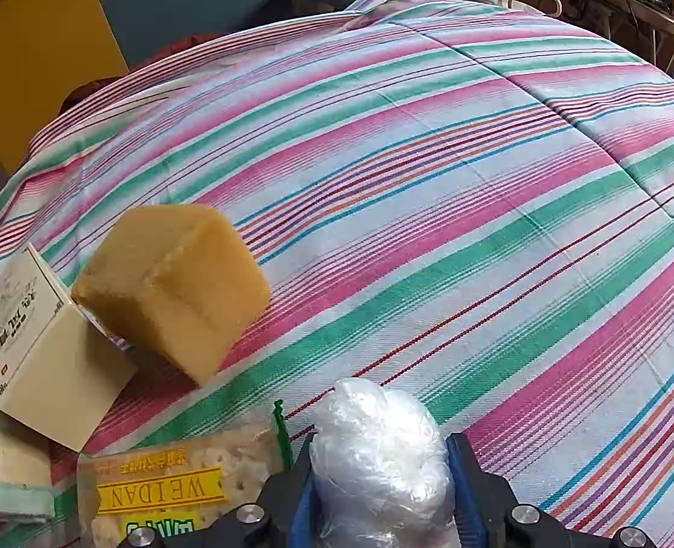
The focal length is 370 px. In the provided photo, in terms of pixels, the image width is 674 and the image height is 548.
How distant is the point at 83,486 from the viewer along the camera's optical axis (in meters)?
0.109

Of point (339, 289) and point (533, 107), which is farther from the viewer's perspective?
point (533, 107)

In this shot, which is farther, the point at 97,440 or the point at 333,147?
the point at 333,147

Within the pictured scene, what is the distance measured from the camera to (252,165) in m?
0.214

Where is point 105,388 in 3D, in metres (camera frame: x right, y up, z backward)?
(-0.102, -0.043, -0.132)

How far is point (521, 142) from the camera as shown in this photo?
0.194m

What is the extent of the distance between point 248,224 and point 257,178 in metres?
0.035

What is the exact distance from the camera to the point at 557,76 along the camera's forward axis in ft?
0.796

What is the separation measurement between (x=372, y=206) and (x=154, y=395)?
0.134 m

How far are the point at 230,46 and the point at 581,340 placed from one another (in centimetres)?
42.2

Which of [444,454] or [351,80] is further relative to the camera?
[351,80]

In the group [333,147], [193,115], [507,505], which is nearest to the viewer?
[507,505]

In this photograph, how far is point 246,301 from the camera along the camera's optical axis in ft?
0.471

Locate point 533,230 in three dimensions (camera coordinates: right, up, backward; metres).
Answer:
(0.091, 0.024, -0.156)

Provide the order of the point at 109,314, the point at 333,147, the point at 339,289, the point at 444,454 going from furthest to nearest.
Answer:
1. the point at 333,147
2. the point at 339,289
3. the point at 109,314
4. the point at 444,454

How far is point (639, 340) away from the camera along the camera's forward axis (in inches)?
4.61

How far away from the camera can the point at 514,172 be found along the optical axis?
180 mm

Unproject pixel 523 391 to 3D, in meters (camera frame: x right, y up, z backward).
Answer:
(0.068, -0.041, -0.117)

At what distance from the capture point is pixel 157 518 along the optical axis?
9.4cm

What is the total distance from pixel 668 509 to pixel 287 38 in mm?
505

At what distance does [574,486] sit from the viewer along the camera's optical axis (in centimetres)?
9.2

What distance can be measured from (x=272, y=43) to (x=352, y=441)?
1.404 ft

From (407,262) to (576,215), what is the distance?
0.306 ft
